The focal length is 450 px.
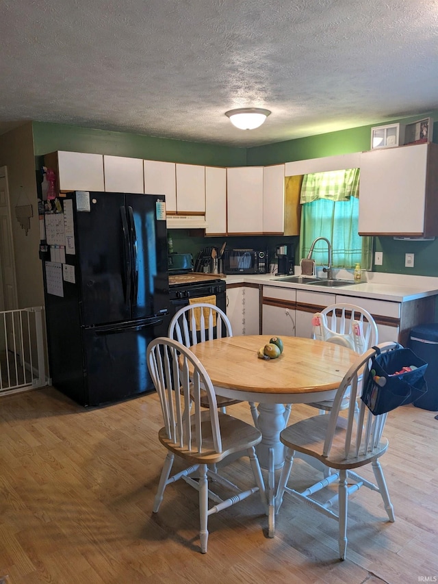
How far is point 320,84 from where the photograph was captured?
2.97 metres

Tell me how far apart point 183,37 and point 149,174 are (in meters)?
2.21

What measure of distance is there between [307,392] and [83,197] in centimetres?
230

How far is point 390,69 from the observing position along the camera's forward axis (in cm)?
269

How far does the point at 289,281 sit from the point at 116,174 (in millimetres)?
2003

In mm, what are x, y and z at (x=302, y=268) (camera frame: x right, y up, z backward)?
(906, 251, -4863)

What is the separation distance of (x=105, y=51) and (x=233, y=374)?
1.79 meters

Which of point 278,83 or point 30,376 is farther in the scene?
point 30,376

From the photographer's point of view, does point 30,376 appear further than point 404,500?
Yes

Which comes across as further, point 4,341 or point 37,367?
point 4,341

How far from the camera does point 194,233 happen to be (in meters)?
5.01

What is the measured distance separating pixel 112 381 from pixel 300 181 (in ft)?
9.35

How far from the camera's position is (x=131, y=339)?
3785 millimetres

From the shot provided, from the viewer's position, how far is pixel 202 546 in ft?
6.62

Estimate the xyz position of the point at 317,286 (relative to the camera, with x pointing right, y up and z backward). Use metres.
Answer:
(0.90, 0.05, -4.14)

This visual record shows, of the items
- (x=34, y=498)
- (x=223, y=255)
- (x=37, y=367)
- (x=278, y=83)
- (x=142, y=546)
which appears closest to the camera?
(x=142, y=546)

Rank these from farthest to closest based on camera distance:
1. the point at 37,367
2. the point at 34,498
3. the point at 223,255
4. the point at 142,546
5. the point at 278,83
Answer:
the point at 223,255
the point at 37,367
the point at 278,83
the point at 34,498
the point at 142,546

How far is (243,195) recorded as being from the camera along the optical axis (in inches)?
197

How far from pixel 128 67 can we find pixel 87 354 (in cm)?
211

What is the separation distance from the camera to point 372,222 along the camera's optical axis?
155 inches

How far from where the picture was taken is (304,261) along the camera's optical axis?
483cm

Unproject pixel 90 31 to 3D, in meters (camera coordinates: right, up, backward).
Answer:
(-0.60, 1.22, -2.11)

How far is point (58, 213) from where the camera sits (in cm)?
366
